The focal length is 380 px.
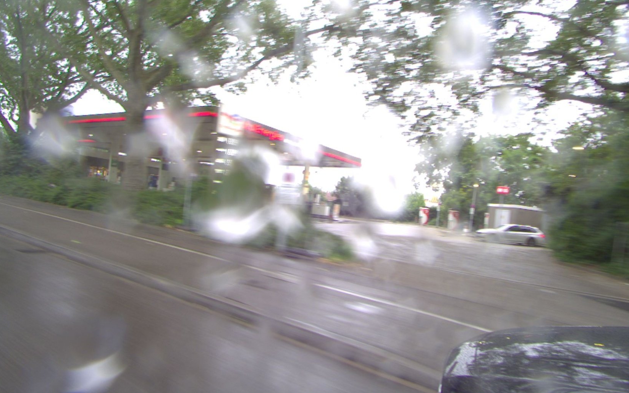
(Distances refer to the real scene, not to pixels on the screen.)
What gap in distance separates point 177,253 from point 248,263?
165 centimetres

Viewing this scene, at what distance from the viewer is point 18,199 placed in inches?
698

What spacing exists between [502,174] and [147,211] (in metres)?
33.2

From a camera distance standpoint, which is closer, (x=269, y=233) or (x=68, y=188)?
(x=269, y=233)

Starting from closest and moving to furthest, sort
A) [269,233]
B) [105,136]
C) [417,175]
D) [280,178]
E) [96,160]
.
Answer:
1. [280,178]
2. [269,233]
3. [105,136]
4. [96,160]
5. [417,175]

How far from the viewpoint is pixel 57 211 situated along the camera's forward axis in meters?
14.5

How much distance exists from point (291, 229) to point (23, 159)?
18.4 meters

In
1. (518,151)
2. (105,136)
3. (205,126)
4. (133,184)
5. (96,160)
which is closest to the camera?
(133,184)

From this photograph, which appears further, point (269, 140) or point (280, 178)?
point (269, 140)

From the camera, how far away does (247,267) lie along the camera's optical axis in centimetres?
757

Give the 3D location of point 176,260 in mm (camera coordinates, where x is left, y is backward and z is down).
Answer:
(2731, -7588, 1232)

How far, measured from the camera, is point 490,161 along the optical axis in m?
40.7

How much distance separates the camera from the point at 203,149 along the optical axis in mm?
35573

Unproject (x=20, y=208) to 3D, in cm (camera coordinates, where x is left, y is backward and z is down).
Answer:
(1072, -1433, 43)

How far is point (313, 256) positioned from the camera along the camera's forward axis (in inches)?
361

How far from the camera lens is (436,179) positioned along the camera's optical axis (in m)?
58.1

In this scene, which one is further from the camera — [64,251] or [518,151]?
[518,151]

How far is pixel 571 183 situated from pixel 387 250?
1259 centimetres

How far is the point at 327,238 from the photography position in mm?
10554

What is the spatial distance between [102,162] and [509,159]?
45.1 m

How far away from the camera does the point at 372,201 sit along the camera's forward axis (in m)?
48.7

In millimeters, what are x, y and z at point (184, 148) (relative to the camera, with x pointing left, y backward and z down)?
(12022, -35851, -4286)

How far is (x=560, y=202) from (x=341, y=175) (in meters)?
30.5
